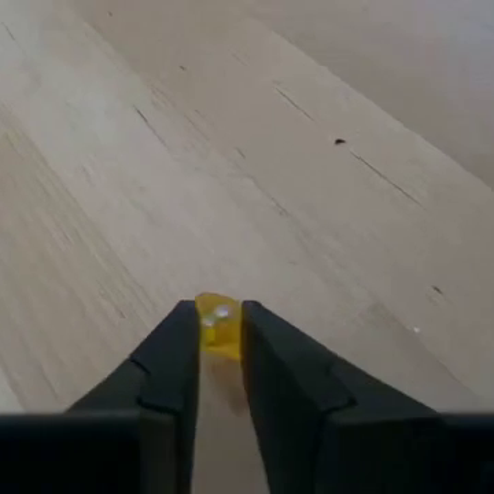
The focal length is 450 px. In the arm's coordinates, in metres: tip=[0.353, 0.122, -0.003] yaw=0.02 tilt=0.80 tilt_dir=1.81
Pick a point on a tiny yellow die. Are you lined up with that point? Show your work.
Tiny yellow die: pixel (216, 319)
Spot straight below the gripper: (227, 323)
Gap right in the image ≈ -0.002 m
Gap up in the image ≈ 0.001 m
Image right, in the arm's axes = (cos(yaw), sin(yaw)) = (cos(0.02), sin(0.02)) = (1.000, 0.020)
Image up, in the arm's axes = (-sin(yaw), cos(yaw)) = (-0.020, 1.000)
Move = gap right × image right + gap up × image up = -0.002 × (1.000, 0.020) + 0.001 × (-0.020, 1.000) = (-0.002, 0.001) m
Target = tip + move = (0.353, 0.122) + (-0.002, 0.001) = (0.351, 0.123) m
Length of the move = √((-0.002)² + 0.001²) = 0.002 m
Lined up (within 0.02 m)? 0.002 < 0.02, so yes
